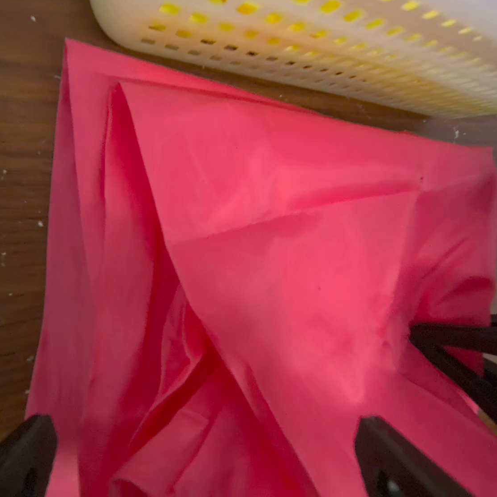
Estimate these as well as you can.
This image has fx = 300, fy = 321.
From the fingertips, how far forward (along the gripper axis) is the basket at (414, 35) (metres)? Reply in plain English. Along the gripper's pointing direction, the basket at (414, 35) lies ahead of the fingertips by 0.066 meters.
Camera view: the basket at (414, 35) left or right of the gripper? Reply in plain English. Relative to the end effector, the basket at (414, 35) falls on the right.
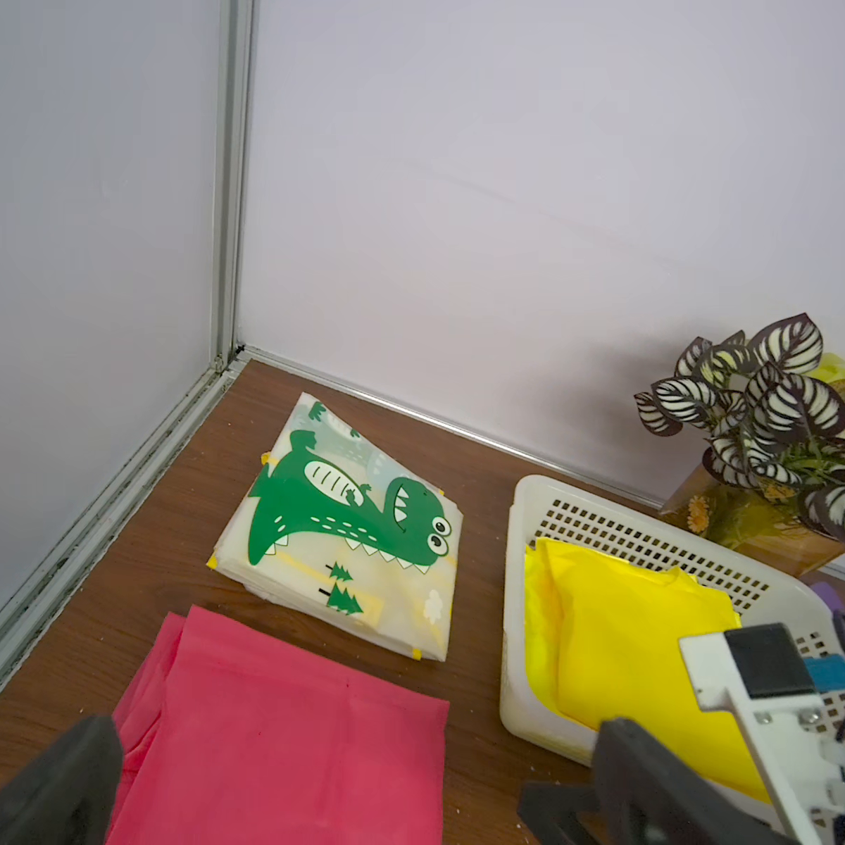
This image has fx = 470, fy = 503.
From the fingertips, how far forward (along the gripper axis) is the dinosaur bag at (337, 541) (metres)? Reply in plain English. Along the gripper's pointing direction, the dinosaur bag at (337, 541) lies ahead of the fingertips by 0.316 meters.
Camera view: the dinosaur bag at (337, 541) left or right of the gripper? Reply in plain English. Relative to the end effector, the dinosaur bag at (337, 541) falls on the left.
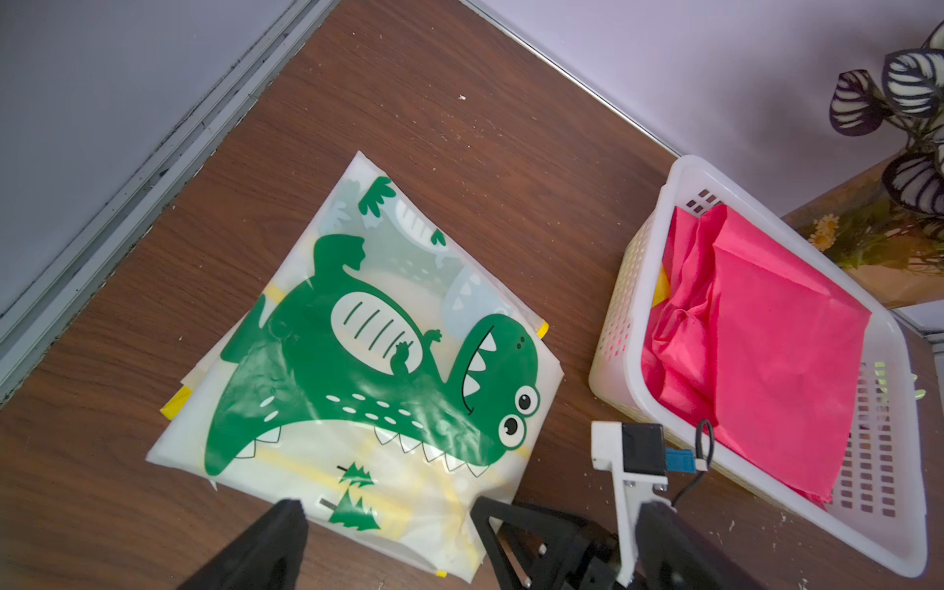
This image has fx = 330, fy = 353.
From the fingertips, how far forward (along the gripper axis) is the dinosaur bag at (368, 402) (metres)? Reply in plain English. Along the gripper's pointing direction, the dinosaur bag lies ahead of the fingertips by 0.115 meters.
Camera view: the dinosaur bag left or right of the gripper? Reply in plain English. Relative to the end effector, the dinosaur bag falls on the left.
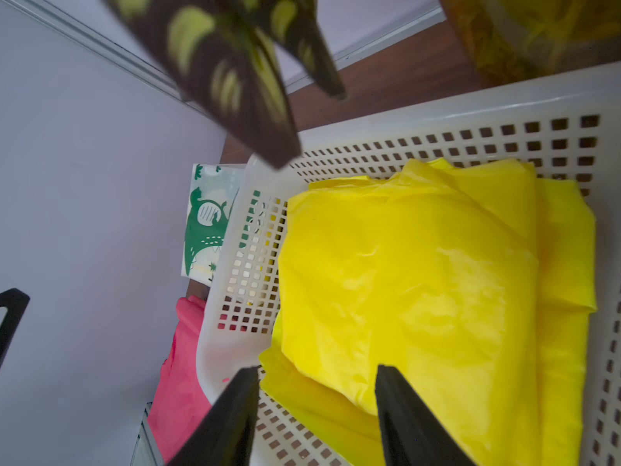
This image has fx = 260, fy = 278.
From the fingertips, how far forward (along the gripper axis) is the basket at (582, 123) (metres)? Reply in plain English. Along the gripper's pointing direction, the basket lies ahead of the fingertips by 0.075 meters.
Camera view: the basket left or right of the gripper? Reply in plain English. Relative to the end effector, the basket falls on the right.
